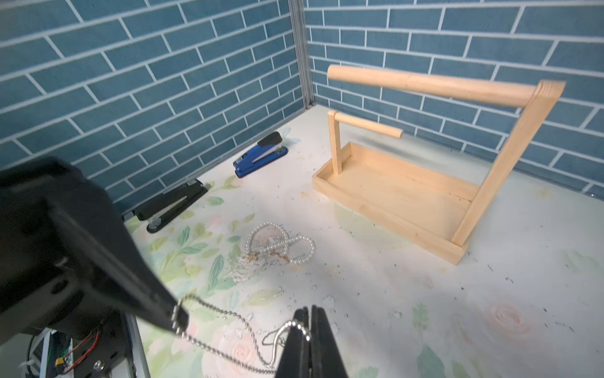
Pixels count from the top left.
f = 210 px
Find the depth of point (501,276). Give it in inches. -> It's roughly 12.9 inches from the lens.
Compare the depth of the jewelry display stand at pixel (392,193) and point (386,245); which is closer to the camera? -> Point (386,245) is in front.
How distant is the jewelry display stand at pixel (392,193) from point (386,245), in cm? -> About 12.5 centimeters apart.
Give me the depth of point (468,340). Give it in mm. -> 280 millimeters.
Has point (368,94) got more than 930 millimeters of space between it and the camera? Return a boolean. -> false
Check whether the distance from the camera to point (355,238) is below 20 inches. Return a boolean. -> true
